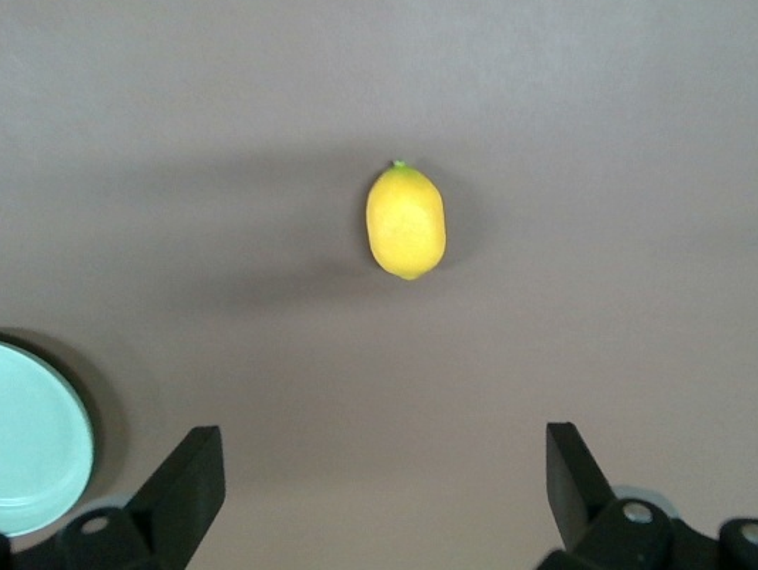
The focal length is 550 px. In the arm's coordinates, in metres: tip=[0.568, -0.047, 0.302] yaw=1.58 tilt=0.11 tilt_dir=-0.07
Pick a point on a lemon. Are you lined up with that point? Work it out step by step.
Lemon: at (405, 219)
Spot straight below the gripper: (407, 236)
Error right in the picture ≈ -0.002 m
Error up in the picture ≈ 0.012 m
Picture right, in the arm's axes = (cos(yaw), sin(yaw)) = (cos(1.58), sin(1.58)) = (-0.009, 1.000)
Picture up, in the arm's axes = (-sin(yaw), cos(yaw)) = (-1.000, -0.009)
Move = error right * picture right + error up * picture up = -0.002 * (-0.009, 1.000) + 0.012 * (-1.000, -0.009) = (-0.012, -0.002) m
Target = tip + move = (0.568, -0.047) + (-0.012, -0.002) = (0.556, -0.049) m
Length of the move = sqrt((-0.012)^2 + (-0.002)^2) = 0.012 m
Lined up (within 0.02 m)? 0.012 < 0.02, so yes
